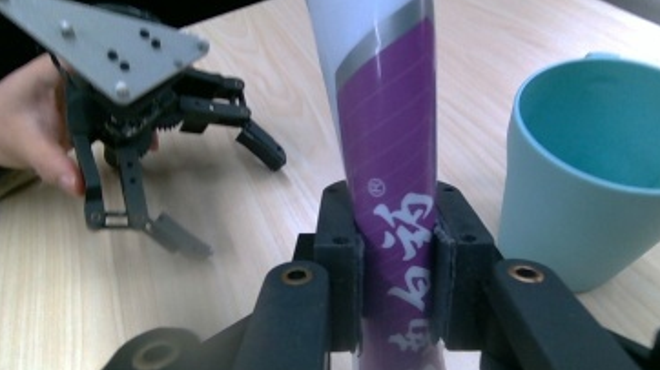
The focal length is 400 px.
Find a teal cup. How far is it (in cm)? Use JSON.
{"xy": [622, 133], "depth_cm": 20.9}
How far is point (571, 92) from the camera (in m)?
0.206
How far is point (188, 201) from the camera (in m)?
0.301
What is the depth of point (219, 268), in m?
0.258
